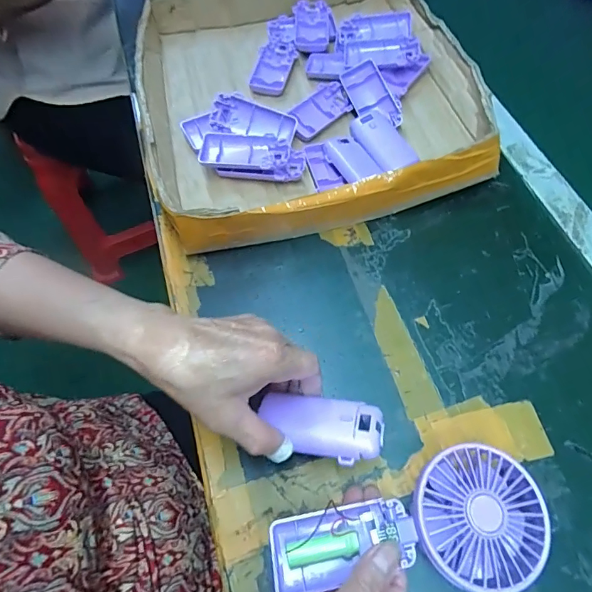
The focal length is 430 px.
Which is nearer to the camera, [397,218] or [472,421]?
[472,421]

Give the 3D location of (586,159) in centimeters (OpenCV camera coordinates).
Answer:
(57.8, -27.2, 81.0)

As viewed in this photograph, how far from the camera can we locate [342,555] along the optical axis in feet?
0.983

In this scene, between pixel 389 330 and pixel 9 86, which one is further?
pixel 9 86

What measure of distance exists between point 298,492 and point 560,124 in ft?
2.893

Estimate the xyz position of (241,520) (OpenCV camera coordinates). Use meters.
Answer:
(-0.039, 0.165, 0.334)

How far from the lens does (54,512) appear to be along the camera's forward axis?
0.250 m

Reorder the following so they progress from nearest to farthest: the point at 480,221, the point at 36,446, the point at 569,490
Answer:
the point at 36,446 < the point at 569,490 < the point at 480,221

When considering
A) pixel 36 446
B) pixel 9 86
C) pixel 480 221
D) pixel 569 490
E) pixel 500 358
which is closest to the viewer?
pixel 36 446

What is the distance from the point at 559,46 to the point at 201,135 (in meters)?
0.739

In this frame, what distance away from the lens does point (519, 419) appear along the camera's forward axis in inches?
13.91

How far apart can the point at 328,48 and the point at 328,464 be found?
1.708 ft

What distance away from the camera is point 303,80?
560mm

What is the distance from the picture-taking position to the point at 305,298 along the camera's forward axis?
415 mm

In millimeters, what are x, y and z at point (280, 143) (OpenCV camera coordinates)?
(-16, -171, 476)

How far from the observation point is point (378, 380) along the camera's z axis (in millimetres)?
376

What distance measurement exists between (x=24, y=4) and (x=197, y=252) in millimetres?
518

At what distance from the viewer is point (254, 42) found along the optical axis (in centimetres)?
59.5

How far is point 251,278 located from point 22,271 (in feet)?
0.608

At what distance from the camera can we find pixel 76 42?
2.547ft

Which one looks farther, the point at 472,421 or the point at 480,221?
the point at 480,221

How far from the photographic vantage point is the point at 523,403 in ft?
1.177

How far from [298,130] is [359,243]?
0.163m
